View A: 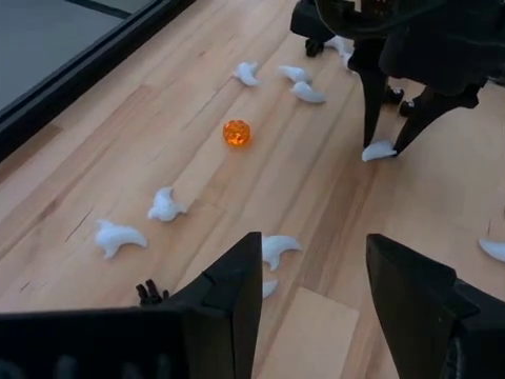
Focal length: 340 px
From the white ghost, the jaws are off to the right as seen in the photo.
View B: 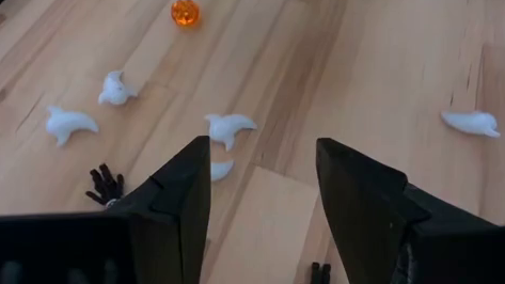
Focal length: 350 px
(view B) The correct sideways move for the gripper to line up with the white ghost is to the right.
